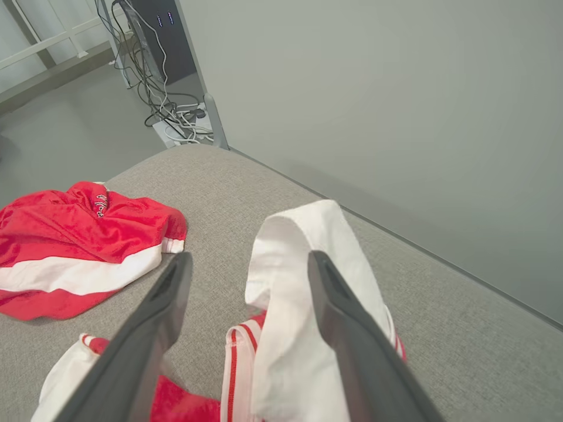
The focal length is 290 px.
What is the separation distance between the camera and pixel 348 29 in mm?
379

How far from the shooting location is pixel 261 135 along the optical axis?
643 millimetres

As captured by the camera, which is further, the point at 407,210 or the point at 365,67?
the point at 407,210

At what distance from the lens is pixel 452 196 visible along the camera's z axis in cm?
41.9

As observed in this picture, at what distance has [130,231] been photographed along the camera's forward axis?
0.982 feet

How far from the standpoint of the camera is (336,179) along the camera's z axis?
22.03 inches

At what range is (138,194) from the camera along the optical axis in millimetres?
375

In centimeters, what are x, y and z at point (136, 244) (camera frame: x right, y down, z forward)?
(-15.3, 3.6, 29.3)

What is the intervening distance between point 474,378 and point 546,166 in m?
0.23

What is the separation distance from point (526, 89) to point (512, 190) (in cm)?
11.6

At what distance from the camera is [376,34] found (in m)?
0.36

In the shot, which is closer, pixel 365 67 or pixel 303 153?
pixel 365 67

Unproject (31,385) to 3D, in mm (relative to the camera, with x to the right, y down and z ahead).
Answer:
(-197, 140, 203)

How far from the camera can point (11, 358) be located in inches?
8.54

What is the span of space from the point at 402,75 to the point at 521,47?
0.12 m

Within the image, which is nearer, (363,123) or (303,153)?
(363,123)

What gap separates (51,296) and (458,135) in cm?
47.4

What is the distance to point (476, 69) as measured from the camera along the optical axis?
0.32 metres

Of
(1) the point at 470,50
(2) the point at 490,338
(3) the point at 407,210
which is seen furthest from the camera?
(3) the point at 407,210

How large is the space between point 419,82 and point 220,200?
0.911 ft

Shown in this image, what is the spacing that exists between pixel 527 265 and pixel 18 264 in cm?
59.0

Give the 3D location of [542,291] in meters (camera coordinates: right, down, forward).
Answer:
(0.336, 0.103, 0.405)

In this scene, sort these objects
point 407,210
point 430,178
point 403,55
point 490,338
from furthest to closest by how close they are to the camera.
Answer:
point 407,210, point 430,178, point 403,55, point 490,338
